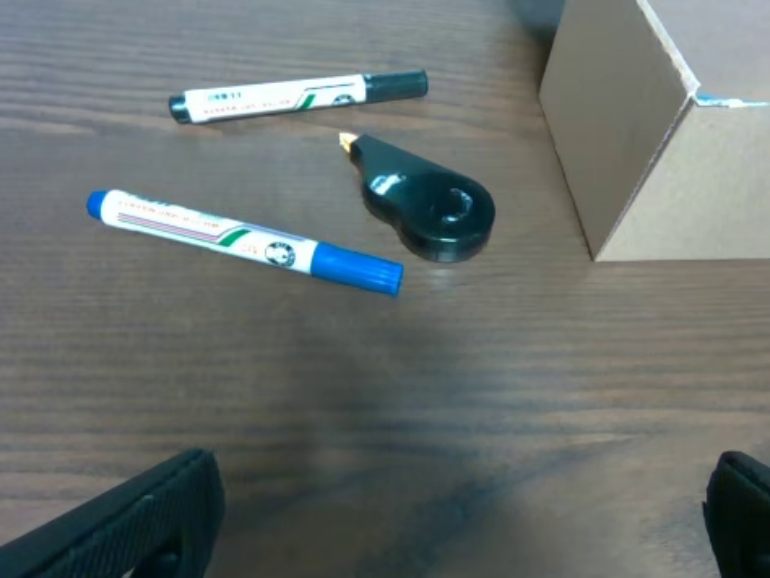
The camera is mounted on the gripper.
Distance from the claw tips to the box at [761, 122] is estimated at 7.1 inches.
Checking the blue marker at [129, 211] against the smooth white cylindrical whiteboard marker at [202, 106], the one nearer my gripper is the blue marker.
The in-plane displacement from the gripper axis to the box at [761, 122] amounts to 4.4 inches right and 1.7 inches up.
